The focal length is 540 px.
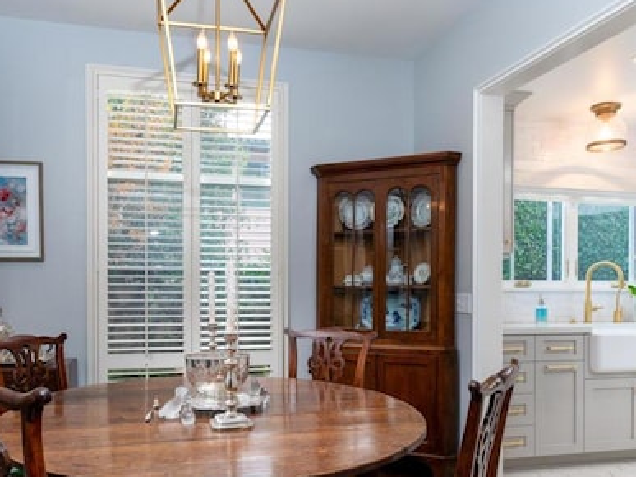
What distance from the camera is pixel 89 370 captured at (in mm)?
3184

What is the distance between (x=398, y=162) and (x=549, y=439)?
2023 mm

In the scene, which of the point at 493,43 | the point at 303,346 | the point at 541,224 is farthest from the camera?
the point at 541,224

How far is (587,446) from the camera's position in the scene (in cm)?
349

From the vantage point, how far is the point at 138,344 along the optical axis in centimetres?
329

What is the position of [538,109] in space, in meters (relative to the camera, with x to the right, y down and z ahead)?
(1.67, -0.97, 4.25)

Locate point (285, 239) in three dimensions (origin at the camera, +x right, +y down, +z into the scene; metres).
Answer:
(-0.22, 0.01, 3.59)

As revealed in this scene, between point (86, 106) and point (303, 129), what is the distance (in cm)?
138

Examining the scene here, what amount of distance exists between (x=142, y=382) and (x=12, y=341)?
56 cm

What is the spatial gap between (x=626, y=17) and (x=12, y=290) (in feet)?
11.0

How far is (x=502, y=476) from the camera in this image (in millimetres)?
3111

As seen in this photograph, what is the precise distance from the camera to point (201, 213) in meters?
3.45

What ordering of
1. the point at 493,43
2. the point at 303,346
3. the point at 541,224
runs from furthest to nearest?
1. the point at 541,224
2. the point at 303,346
3. the point at 493,43

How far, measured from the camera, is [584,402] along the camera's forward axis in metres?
3.50

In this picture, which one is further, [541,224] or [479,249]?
[541,224]

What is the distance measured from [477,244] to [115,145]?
226cm

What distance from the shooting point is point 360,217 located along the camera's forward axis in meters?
3.51

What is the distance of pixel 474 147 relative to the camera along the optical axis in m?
3.11

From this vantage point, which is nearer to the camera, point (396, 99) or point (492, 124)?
point (492, 124)

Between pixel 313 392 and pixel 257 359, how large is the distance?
1449 mm

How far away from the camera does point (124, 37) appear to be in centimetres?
343

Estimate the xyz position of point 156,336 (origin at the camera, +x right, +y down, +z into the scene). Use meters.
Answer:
(-1.02, 0.62, 3.31)

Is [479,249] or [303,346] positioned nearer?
[479,249]
